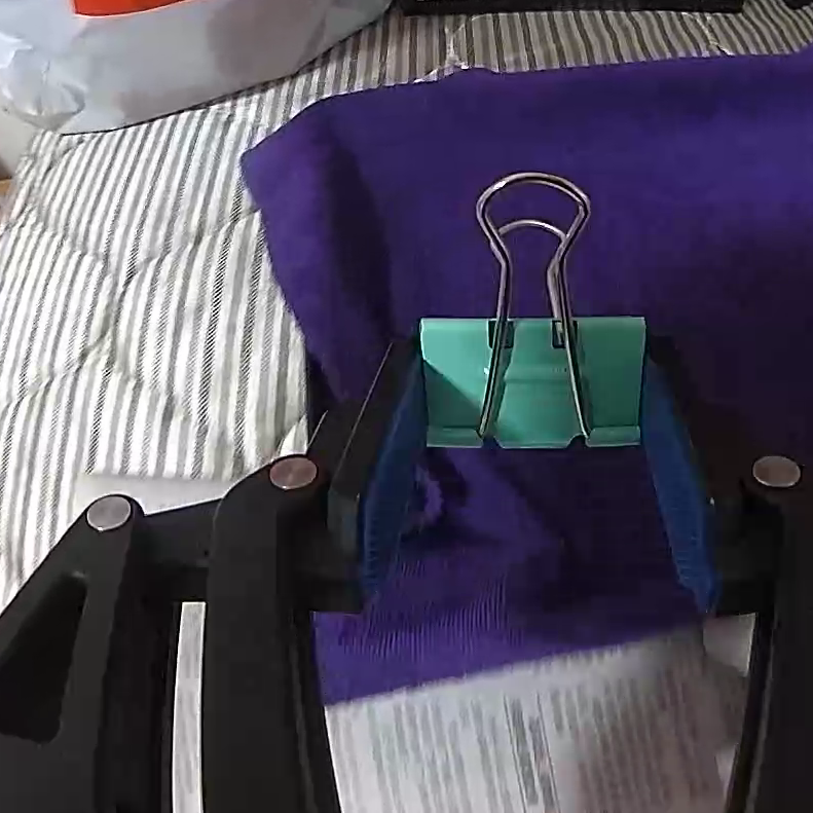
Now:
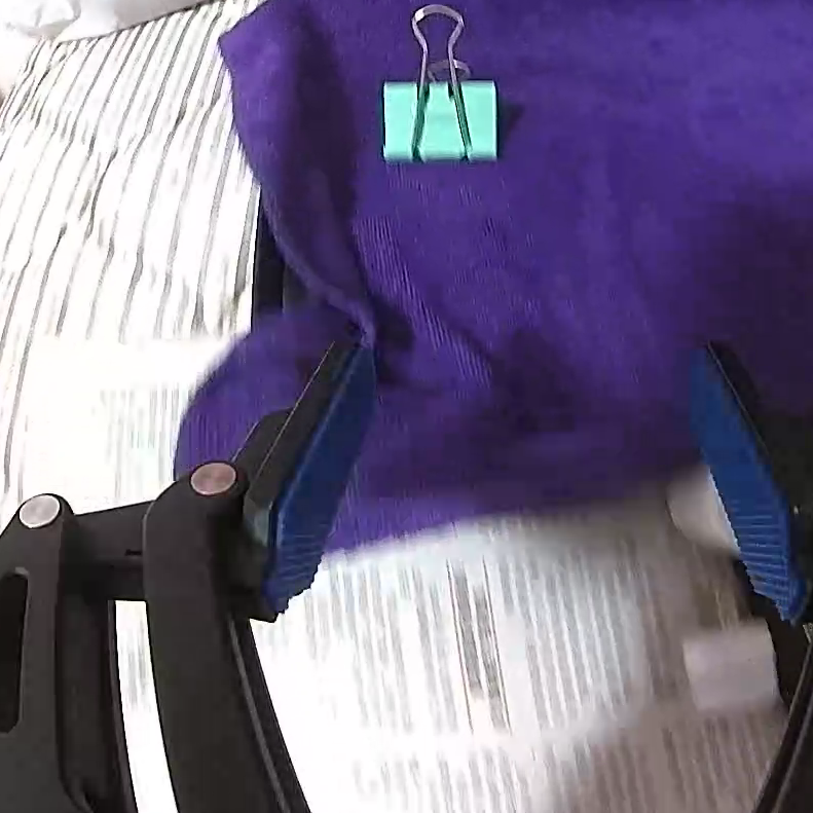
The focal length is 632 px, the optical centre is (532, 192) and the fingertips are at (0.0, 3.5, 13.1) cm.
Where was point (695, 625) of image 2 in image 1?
[724, 737]
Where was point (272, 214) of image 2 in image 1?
[320, 357]
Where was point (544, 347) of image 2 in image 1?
[589, 493]
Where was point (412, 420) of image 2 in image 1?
[471, 567]
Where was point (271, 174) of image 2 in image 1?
[316, 325]
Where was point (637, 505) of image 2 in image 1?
[675, 639]
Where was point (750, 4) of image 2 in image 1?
[772, 122]
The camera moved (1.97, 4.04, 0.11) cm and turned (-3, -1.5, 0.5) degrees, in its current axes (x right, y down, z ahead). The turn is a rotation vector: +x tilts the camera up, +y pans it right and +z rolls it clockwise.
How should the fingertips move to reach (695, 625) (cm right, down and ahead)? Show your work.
Match in image 1: (724, 737)
Lens distortion: too large to triangulate
Depth by eye ≈ 14.1 cm
Right of the camera ≈ 4.5 cm
Down from the camera ≈ 12.0 cm
From the fingertips = (right, down, depth) - fingertips = (4.5, 12.0, 14.1) - (0.0, 3.5, 13.1) = (4.5, 8.5, 1.0) cm
Between the fingers? no
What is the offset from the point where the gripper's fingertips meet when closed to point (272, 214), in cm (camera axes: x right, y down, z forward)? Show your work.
Match in image 1: (320, 357)
Lens distortion: too large to triangulate
Depth by eye ≈ 17.9 cm
Right of the camera ≈ -7.8 cm
Down from the camera ≈ 0.7 cm
From the fingertips = (right, down, depth) - fingertips = (-7.8, 0.7, 17.9) - (0.0, 3.5, 13.1) = (-7.8, -2.8, 4.8) cm
Between the fingers? no
